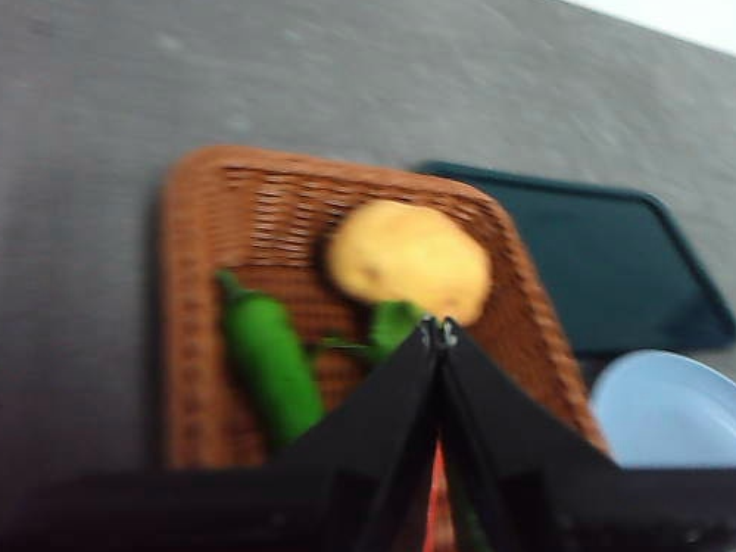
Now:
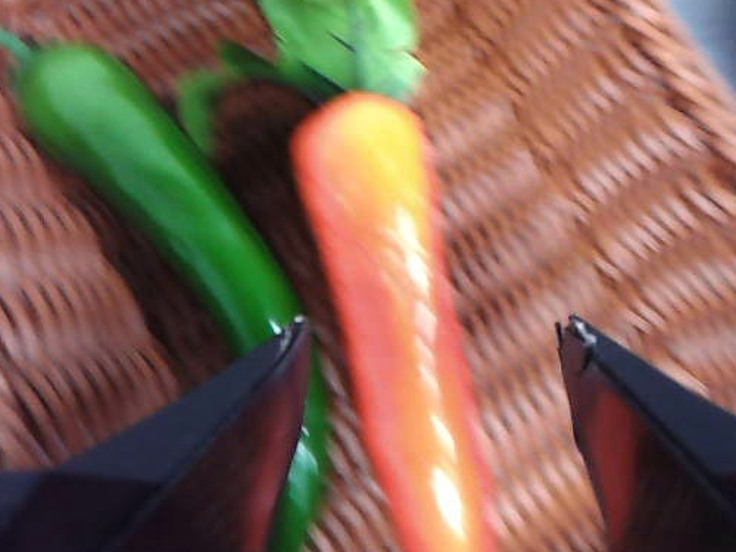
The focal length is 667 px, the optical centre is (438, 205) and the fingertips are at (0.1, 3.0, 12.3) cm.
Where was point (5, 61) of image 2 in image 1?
[226, 292]
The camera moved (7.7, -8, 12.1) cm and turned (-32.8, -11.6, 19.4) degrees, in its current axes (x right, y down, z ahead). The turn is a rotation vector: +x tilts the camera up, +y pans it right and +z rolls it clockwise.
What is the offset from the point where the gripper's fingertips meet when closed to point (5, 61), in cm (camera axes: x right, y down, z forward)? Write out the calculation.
Match in image 1: (226, 292)
Lens distortion: small
Without the rotation = (226, 292) rotated by (32.8, 11.6, -19.4) degrees = (334, -52)
Parallax in x = 334 − 5 = 329 px
Pixels from centre = 334 − 438 = -104 px
Depth = (focal length × move right − pixels from centre × move ahead) / parallax = (667 × 7.7 − (-104) × 12.1) / 329 = (5135.9 − (-1258.4)) / 329 = 6394.3 / 329 = 19.4 cm
Right of the camera = (x − centre x) × depth / focal length = (5 − 438) × 19.4 / 667 = -12.6 cm
Down from the camera = (y − centre y) × depth / focal length = (61 − 205) × 19.4 / 667 = -4.2 cm
Offset = (right, down, depth) − fingertips = (-12.6, -4.2, 19.4) − (0.1, 3.0, 12.3) = (-12.7, -7.2, 7.1) cm
Between the fingers? no
